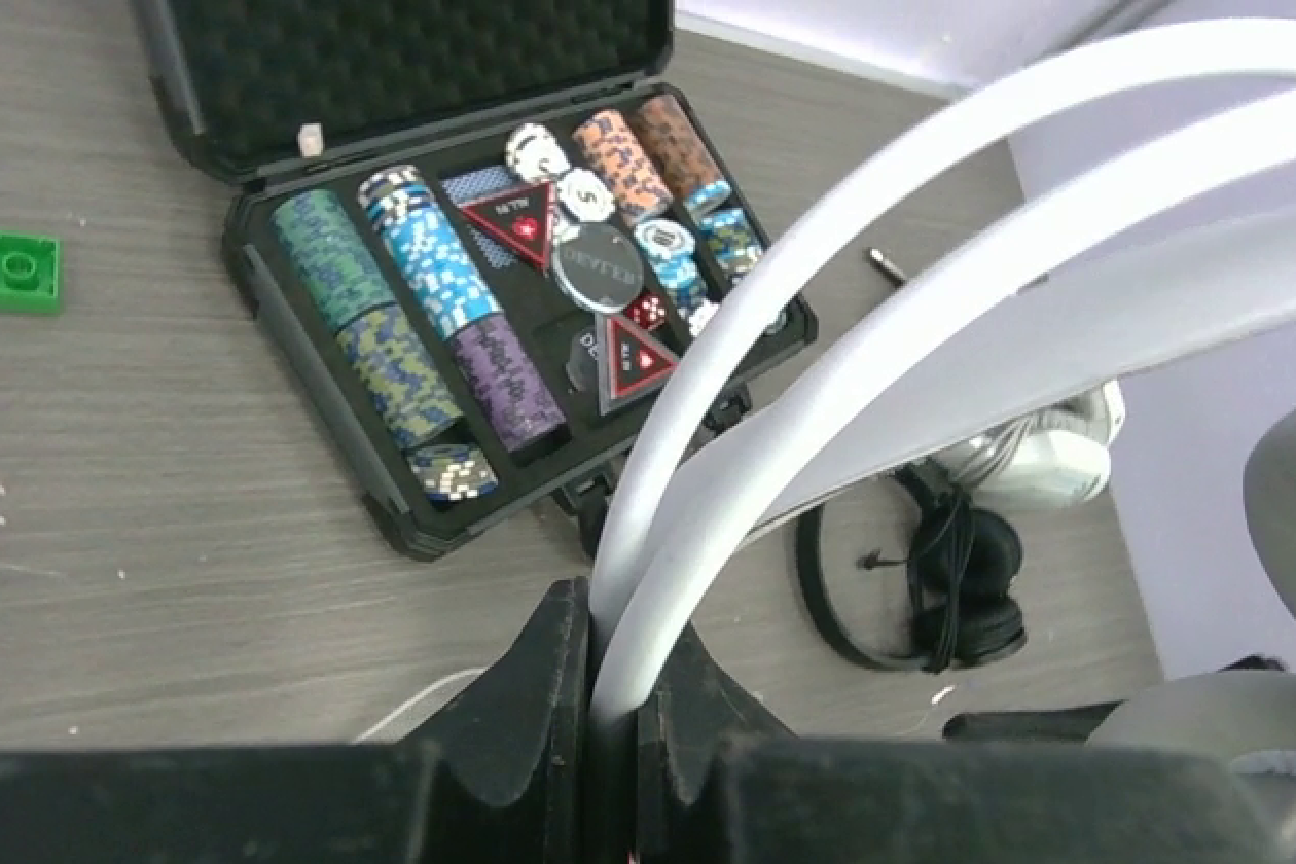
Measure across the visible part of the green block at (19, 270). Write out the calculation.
True size ≈ 3.8 cm
Endpoints: (19, 233), (19, 311)
Size in the image = 311 - 233 = 78 px
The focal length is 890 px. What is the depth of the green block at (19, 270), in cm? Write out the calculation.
Depth = focal length × true size / size in the image = 890 × 3.8 / 78 = 43.4 cm
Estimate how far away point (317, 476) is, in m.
0.48
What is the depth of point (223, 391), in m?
0.47
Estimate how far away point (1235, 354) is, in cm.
76.0
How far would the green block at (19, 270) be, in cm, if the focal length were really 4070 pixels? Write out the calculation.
Depth = focal length × true size / size in the image = 4070 × 3.8 / 78 = 198.3 cm
